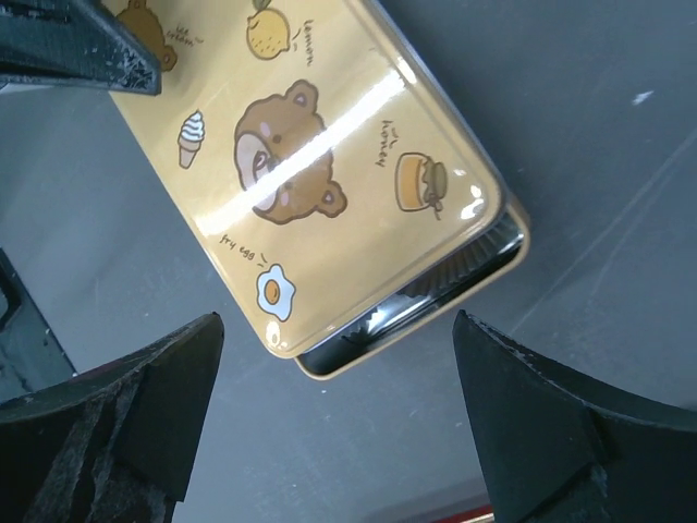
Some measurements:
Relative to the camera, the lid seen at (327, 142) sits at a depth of 6in.
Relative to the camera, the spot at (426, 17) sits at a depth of 8in.
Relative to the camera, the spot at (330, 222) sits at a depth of 7in.
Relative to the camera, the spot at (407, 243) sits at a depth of 6in.
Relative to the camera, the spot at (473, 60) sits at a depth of 8in.
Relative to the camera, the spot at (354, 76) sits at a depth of 6in.
